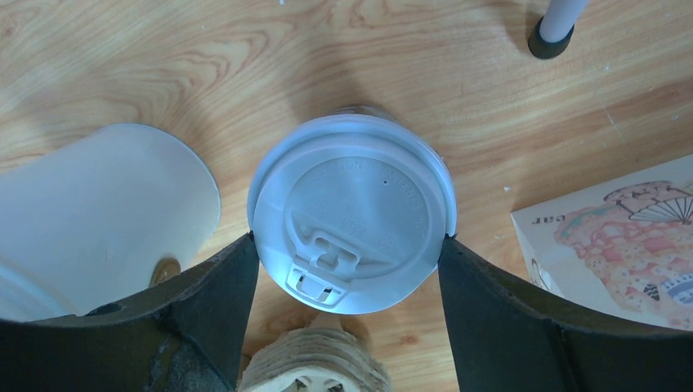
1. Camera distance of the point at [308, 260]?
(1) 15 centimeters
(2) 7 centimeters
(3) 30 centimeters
(1) 15 centimeters
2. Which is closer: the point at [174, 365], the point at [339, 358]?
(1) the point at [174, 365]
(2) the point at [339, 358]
(1) the point at [174, 365]
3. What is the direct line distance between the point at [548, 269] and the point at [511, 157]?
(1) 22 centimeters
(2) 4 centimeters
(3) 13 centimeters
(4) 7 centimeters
(4) 7 centimeters
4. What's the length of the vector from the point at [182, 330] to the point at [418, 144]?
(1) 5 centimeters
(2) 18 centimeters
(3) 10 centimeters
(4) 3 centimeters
(3) 10 centimeters
